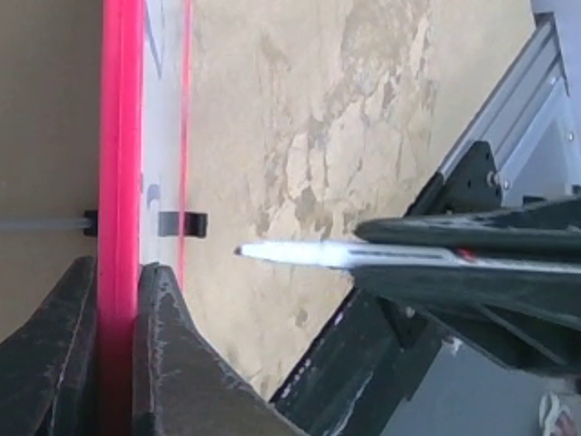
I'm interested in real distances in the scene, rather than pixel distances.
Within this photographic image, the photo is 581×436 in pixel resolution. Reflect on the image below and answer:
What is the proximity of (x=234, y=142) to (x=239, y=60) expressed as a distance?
49mm

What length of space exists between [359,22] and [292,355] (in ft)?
0.785

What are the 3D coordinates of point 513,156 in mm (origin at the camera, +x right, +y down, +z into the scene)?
(208, -61, 785)

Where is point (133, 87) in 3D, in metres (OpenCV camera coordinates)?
(-0.023, -0.019, 0.111)

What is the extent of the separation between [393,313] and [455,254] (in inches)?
14.21

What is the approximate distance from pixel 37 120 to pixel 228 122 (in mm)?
138

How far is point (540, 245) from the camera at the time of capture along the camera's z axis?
263 mm

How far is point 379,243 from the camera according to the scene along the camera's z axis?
27.5 cm

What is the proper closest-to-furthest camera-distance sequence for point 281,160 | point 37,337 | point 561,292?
point 37,337
point 561,292
point 281,160

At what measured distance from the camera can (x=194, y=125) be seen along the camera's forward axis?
442 mm

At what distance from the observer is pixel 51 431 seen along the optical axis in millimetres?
74

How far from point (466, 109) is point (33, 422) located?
0.671m

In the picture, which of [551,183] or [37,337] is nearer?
[37,337]

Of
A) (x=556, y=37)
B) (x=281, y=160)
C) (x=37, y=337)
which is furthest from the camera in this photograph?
(x=556, y=37)

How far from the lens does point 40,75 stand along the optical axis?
0.353 metres

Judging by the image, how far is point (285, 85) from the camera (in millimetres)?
503

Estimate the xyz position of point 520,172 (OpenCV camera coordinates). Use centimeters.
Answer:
(22.0, -4.6, 80.3)

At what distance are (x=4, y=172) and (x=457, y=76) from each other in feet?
1.490

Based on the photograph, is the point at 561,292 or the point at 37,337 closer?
the point at 37,337

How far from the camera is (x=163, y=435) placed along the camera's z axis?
0.238 ft

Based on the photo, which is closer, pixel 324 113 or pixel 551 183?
pixel 324 113

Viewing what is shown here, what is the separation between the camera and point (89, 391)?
0.098 meters

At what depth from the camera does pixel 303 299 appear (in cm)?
54.4
